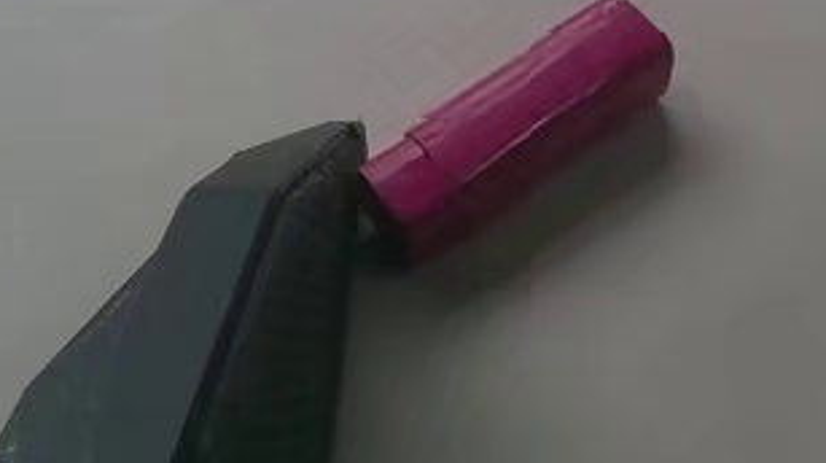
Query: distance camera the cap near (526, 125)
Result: Maybe 3.8 inches.
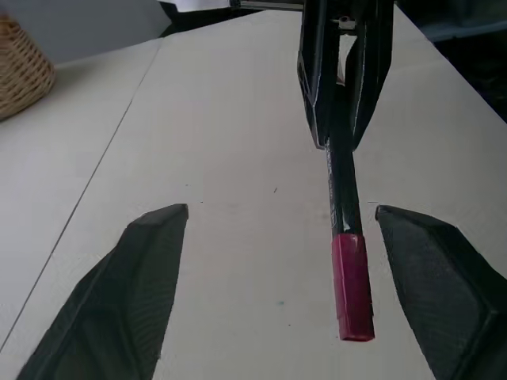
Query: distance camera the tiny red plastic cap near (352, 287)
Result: Maybe 3.8 inches.
